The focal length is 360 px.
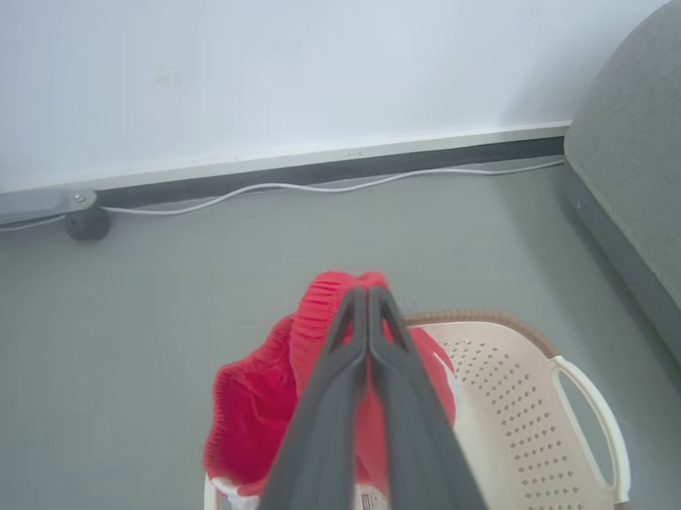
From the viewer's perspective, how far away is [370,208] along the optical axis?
0.641 m

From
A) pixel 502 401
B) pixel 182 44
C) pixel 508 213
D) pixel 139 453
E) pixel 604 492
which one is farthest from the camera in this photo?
pixel 508 213

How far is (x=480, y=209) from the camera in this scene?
625 millimetres

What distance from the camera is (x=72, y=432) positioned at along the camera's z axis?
453mm

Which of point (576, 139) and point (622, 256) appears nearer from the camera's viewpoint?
point (622, 256)

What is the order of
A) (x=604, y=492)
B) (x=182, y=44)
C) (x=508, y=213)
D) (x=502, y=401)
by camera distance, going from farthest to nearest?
1. (x=508, y=213)
2. (x=182, y=44)
3. (x=502, y=401)
4. (x=604, y=492)

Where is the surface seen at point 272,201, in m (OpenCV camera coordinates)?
(-0.120, -0.097, 0.667)

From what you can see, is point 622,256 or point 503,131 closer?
point 622,256

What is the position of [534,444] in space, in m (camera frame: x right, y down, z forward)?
(0.196, 0.193, 0.334)

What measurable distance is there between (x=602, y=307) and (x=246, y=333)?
0.521m

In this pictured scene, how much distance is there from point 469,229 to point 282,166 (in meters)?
0.343

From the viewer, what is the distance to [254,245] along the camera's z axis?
0.609m

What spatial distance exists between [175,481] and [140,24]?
21.58 inches

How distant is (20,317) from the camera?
563 mm

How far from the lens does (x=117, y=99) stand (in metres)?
0.535

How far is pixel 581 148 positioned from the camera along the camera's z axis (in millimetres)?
484

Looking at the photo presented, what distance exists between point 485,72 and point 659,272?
15.29 inches

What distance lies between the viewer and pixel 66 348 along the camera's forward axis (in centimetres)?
52.4

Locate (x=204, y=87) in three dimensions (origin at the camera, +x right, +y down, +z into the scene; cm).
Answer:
(-19.3, -24.0, 53.6)

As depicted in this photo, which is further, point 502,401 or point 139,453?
point 139,453

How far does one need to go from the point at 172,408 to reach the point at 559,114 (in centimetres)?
79.3

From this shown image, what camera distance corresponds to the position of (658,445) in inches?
14.67

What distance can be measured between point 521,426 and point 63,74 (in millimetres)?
712
